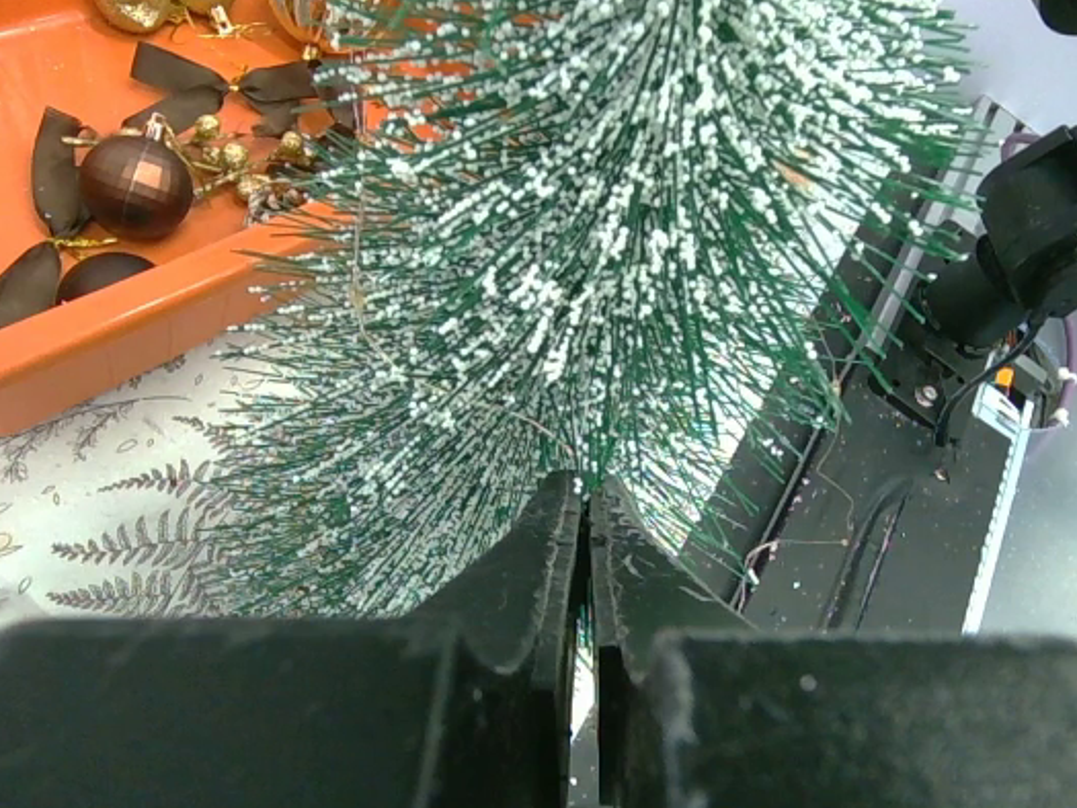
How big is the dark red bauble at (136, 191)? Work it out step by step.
Physical size ~ 4.8 cm
Edges: (136, 136), (136, 238)
Size in pixels = 238 - 136 = 102 px
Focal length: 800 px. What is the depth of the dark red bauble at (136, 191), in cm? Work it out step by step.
Distance = focal length * physical size / size in pixels = 800 * 4.8 / 102 = 37.6 cm
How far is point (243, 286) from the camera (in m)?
0.33
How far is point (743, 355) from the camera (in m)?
0.15
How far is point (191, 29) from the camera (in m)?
0.47
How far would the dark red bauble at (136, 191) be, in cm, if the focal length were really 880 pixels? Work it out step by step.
Distance = focal length * physical size / size in pixels = 880 * 4.8 / 102 = 41.4 cm
